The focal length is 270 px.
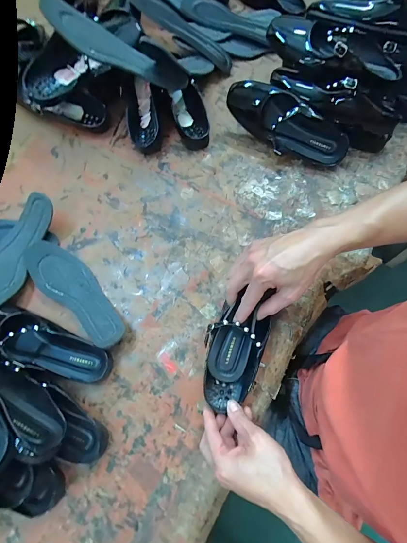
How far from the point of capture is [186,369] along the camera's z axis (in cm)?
41.4

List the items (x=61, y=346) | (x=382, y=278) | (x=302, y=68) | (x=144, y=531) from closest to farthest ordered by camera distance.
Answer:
(x=144, y=531) → (x=61, y=346) → (x=302, y=68) → (x=382, y=278)

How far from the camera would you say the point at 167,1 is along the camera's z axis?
63.3cm

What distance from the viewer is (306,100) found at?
47.8cm

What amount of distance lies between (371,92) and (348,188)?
5.86 inches

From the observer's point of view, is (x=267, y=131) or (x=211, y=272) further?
(x=267, y=131)

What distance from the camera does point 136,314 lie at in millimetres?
451

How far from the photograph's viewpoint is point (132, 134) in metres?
0.54

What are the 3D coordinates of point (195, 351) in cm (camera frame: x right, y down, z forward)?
(-1.2, 12.8, 42.3)

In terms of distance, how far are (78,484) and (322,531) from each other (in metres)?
0.32

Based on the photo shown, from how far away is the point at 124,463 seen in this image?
371 mm

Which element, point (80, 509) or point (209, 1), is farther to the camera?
point (209, 1)

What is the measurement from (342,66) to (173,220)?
1.207 ft

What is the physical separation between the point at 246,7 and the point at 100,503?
3.288ft

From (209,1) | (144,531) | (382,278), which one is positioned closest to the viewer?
(144,531)

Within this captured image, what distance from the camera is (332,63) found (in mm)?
464

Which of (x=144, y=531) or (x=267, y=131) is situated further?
(x=267, y=131)

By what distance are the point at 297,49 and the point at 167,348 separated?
21.43 inches

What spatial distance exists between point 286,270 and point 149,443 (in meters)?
0.31

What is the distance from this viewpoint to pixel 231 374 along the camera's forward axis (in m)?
0.37

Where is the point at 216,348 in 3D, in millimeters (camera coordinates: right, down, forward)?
(20, 111, 379)

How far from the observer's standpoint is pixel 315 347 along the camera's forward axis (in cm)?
49.0

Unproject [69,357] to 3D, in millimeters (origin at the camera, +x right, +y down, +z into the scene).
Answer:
(-204, 133, 421)
